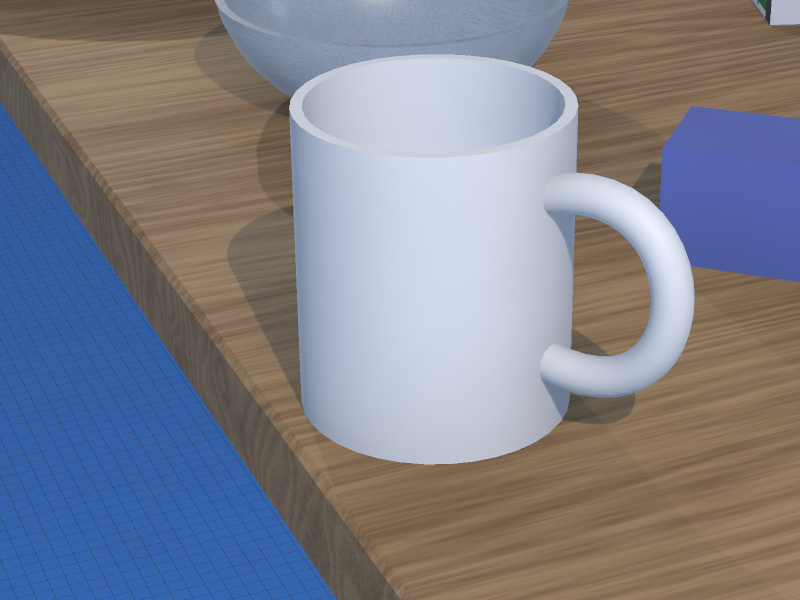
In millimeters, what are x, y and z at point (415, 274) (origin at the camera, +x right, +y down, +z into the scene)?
(4, -6, 444)

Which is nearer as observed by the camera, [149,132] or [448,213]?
[448,213]

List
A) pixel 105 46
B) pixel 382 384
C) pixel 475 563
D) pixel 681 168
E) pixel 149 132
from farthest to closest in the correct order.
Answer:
pixel 105 46
pixel 149 132
pixel 681 168
pixel 382 384
pixel 475 563

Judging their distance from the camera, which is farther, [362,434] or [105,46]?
[105,46]

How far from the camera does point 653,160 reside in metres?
0.635

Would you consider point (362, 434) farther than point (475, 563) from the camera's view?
Yes

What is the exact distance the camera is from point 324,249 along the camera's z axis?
454 mm

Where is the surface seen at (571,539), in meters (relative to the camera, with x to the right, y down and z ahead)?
(0.039, 0.054, 0.437)

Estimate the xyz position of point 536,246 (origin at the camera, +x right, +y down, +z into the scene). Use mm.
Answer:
(32, -12, 451)

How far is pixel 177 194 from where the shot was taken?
0.615 metres

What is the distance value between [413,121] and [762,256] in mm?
120

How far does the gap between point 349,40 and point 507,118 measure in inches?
9.41

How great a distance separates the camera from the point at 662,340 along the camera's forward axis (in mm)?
442

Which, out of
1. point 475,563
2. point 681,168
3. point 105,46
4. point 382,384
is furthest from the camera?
point 105,46

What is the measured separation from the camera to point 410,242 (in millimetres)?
441

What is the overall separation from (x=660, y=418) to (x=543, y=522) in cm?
5.7

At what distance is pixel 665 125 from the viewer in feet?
2.172

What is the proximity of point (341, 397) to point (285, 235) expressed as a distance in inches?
4.99

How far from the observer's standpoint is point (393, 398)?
0.460 metres

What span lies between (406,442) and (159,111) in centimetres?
25.4

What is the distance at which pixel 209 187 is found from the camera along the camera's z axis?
0.620 meters

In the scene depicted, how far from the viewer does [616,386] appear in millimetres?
455

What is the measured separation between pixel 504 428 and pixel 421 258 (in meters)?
0.052
